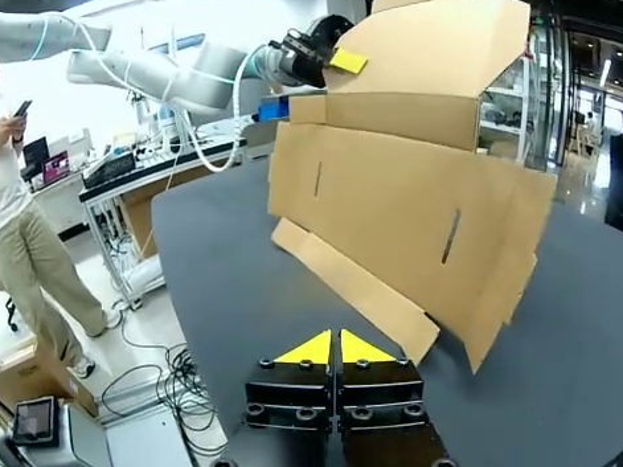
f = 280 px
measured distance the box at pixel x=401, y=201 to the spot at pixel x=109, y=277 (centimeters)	221
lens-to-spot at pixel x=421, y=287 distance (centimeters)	22
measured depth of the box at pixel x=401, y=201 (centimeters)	24
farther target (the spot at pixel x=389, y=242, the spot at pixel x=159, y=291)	spot at pixel x=159, y=291
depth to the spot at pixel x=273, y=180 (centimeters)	41
